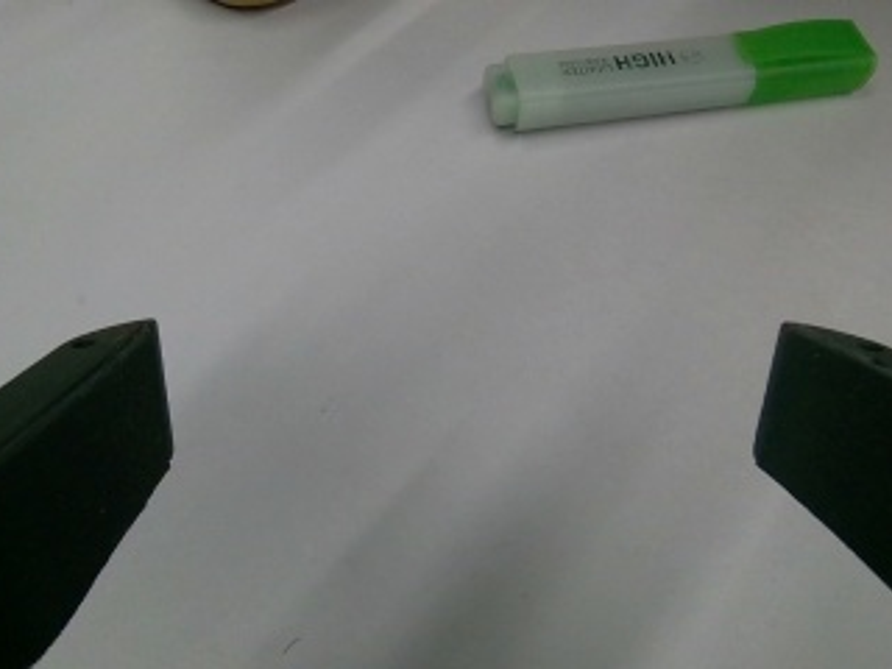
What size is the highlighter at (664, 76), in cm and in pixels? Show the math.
Real span ≈ 12.3 cm
Edges: (489, 97), (874, 52)
Span in the image = √((874 - 489)² + (97 - 52)²) = 388 px
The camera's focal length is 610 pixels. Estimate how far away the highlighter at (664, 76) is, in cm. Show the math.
Distance = focal length × real span / span in the image = 610 × 12.3 / 388 = 19.3 cm
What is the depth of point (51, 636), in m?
0.067
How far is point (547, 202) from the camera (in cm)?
18.4
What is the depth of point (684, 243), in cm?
17.6
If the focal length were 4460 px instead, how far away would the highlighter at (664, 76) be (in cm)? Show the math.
Distance = focal length × real span / span in the image = 4460 × 12.3 / 388 = 141.4 cm
